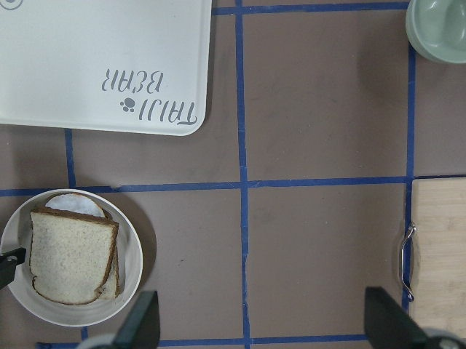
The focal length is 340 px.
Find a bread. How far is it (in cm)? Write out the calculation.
Position in the image: (73, 243)
Edges: (31, 251), (110, 264)
Span in pixels = √((110 − 31)² + (264 − 251)²) = 80 px
True span ≈ 10.7 cm
Distance from the camera = focal length × true span ÷ span in pixels = 340 × 10.7 ÷ 80 = 45.5 cm
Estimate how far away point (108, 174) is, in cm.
48.5
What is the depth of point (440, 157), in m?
0.48
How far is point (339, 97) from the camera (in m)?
0.47
